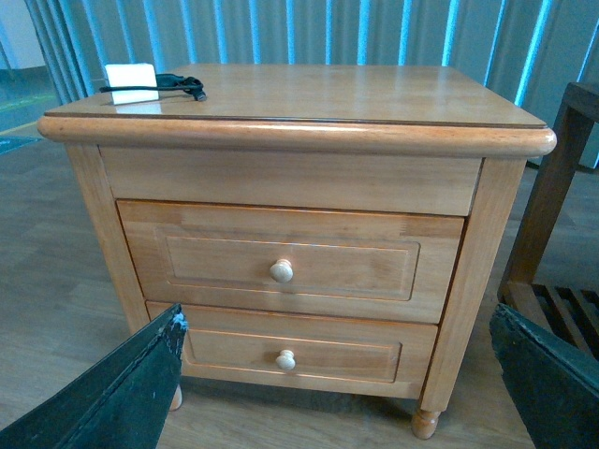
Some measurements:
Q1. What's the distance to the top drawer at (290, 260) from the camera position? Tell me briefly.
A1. Approximately 42.1 cm.

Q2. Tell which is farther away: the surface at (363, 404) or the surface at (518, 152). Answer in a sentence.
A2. The more distant is the surface at (363, 404).

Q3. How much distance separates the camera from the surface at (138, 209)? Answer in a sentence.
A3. I'd say 40.4 cm.

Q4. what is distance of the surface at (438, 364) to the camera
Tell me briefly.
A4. About 48.1 cm.

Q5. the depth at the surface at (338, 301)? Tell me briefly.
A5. 44.6 cm or so.

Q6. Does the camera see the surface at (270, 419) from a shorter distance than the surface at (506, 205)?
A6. no

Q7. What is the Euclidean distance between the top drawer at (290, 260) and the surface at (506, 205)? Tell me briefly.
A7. ~22.6 cm

